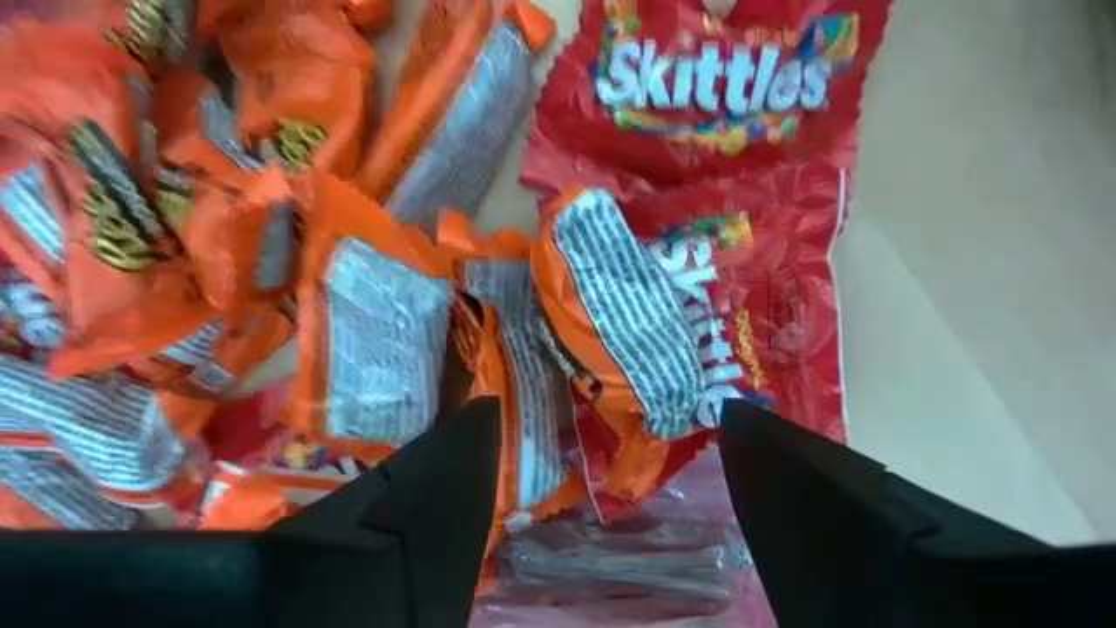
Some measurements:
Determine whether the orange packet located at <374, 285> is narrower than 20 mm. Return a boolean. False
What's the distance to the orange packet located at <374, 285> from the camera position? Roughly 116 mm.
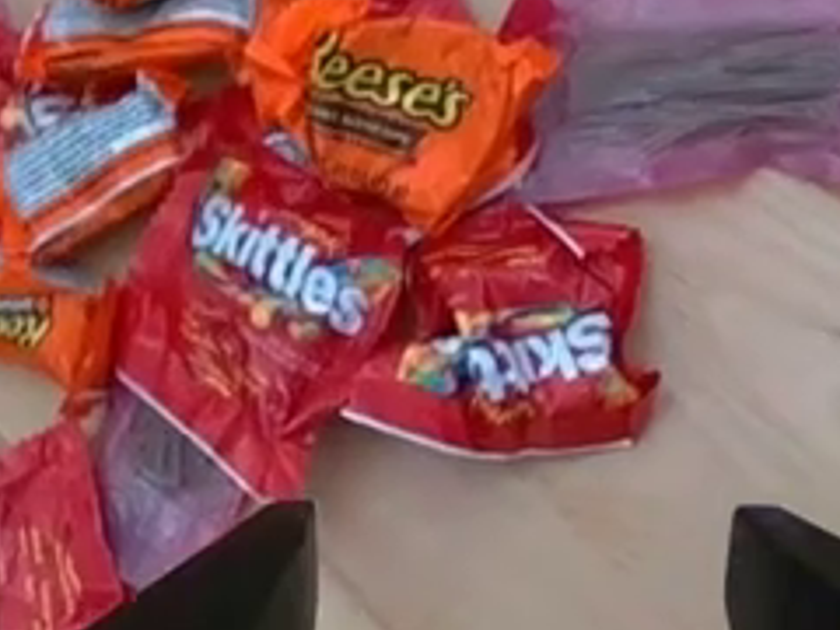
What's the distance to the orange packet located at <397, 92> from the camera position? Roughly 261 mm.
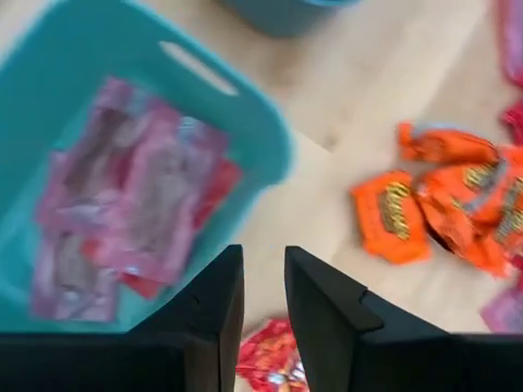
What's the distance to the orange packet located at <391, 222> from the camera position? Roughly 262 mm.
